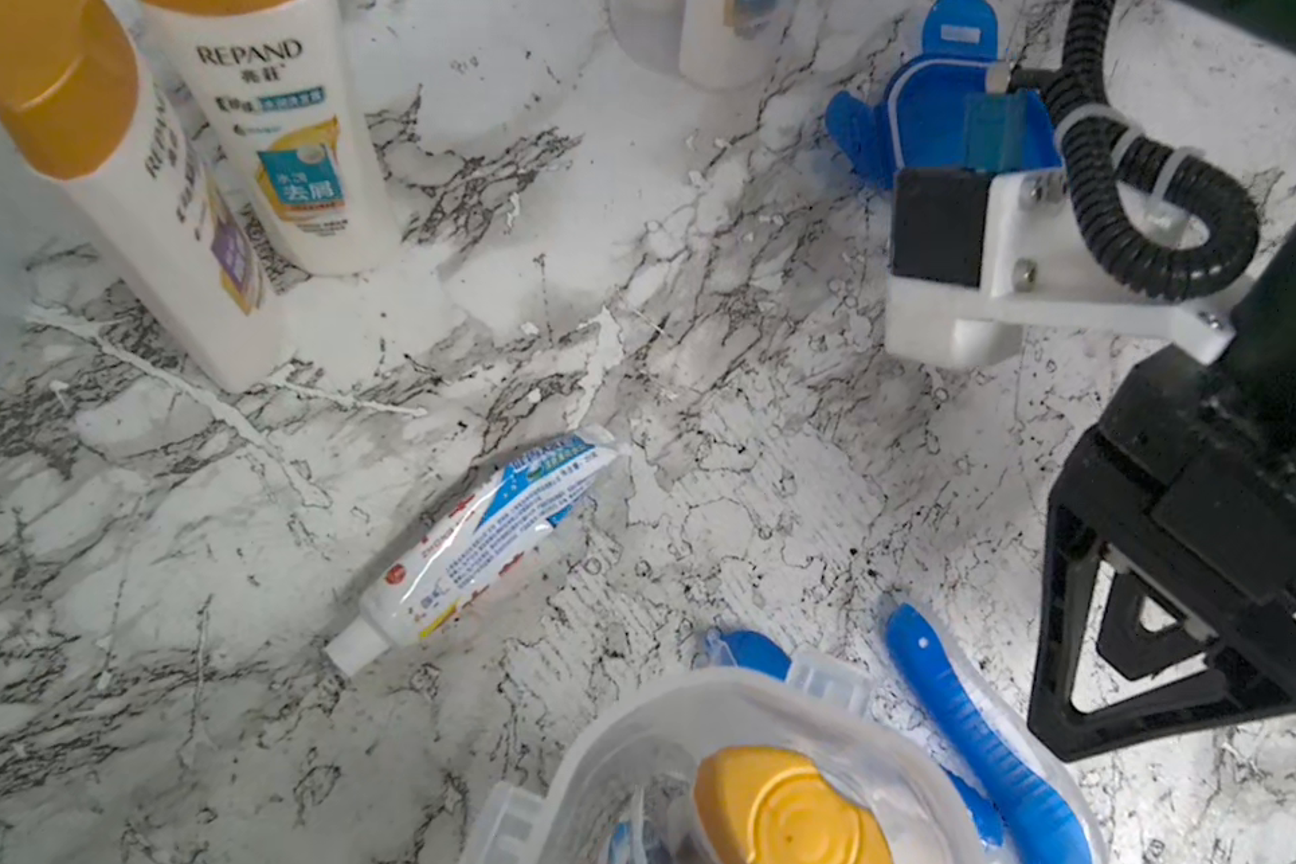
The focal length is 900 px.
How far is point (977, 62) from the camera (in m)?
0.363
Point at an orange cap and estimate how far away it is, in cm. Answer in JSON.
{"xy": [44, 47], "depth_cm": 17.2}
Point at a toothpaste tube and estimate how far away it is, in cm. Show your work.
Pixel: (511, 512)
Endpoints: (330, 661), (606, 434)
Apparent size = sqrt((606 - 330)**2 + (661 - 434)**2) = 357 px
True size ~ 9.7 cm
Depth = focal length * true size / apparent size = 900 * 9.7 / 357 = 24.5 cm
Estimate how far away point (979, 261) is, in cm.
21.0
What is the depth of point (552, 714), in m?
0.266
